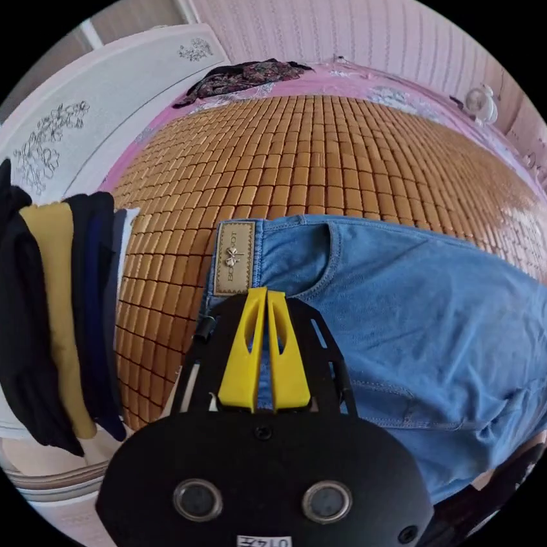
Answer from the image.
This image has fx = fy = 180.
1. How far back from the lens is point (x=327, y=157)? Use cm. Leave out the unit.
27.3
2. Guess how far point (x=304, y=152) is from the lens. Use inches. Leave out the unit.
11.2
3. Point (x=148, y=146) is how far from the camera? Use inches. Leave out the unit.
18.0
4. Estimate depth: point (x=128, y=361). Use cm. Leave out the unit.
20.2
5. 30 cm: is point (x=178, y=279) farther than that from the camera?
no
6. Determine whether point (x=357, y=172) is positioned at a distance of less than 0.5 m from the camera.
yes
